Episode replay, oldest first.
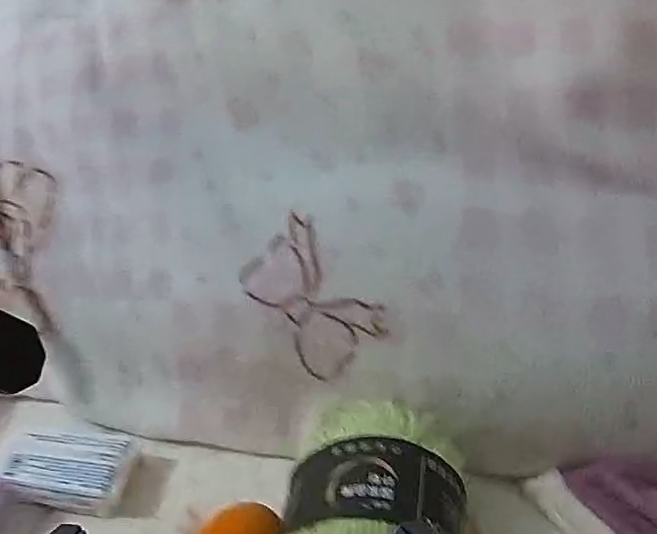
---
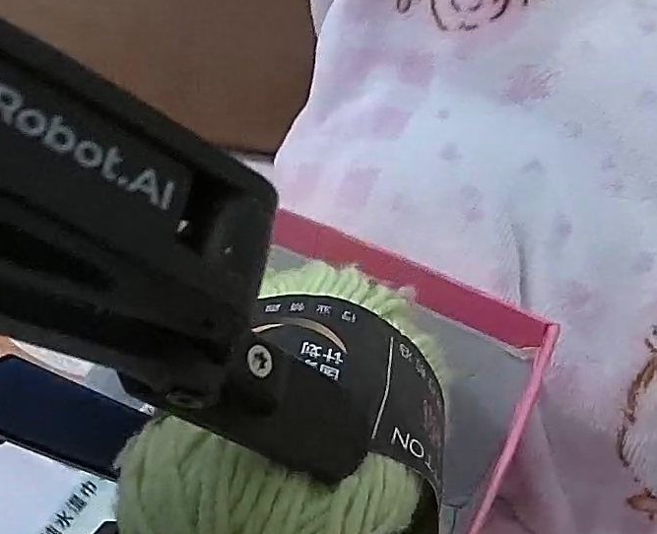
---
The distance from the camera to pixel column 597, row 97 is 0.231 meters.
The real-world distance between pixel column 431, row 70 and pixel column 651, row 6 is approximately 0.084 meters.
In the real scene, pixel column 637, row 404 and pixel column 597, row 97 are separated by 0.101 meters, point to point.
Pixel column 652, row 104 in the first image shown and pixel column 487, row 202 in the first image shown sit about 0.082 meters from each other.
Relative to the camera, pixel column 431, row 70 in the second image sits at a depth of 0.263 meters.
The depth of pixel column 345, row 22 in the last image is 0.278 meters.
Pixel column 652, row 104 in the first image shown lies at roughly 0.276 meters from the camera.
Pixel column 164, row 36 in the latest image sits 0.360 meters from the camera.
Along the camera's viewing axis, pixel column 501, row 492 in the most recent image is 0.257 meters out.
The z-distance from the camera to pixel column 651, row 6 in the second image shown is 0.217 meters.
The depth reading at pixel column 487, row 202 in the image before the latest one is 0.301 meters.
